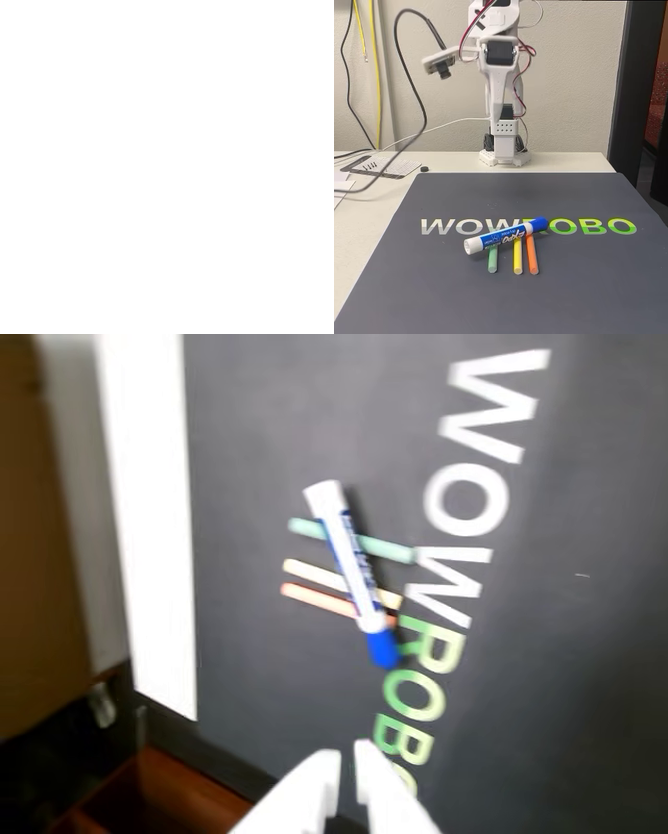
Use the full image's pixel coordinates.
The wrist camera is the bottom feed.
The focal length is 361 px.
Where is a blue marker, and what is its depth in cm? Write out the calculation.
Pixel: (353, 572)
Edges: (319, 483), (393, 666)
Span in pixels = √((393 - 319)² + (666 - 483)²) = 197 px
Real span ≈ 11.9 cm
Distance = focal length × real span / span in pixels = 361 × 11.9 / 197 = 21.8 cm
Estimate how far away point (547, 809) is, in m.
0.24
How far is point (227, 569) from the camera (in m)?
0.28
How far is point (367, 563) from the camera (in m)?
0.22
